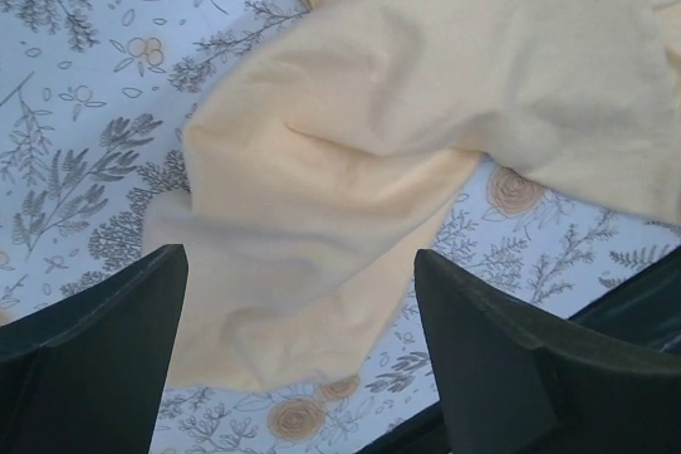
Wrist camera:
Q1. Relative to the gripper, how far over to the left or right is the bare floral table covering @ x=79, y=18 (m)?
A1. 0.108 m to the left

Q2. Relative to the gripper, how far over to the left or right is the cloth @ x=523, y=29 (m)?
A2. 0.100 m to the right

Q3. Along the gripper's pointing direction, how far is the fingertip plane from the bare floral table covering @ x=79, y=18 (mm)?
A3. 137 mm

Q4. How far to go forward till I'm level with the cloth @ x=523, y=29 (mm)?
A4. 118 mm

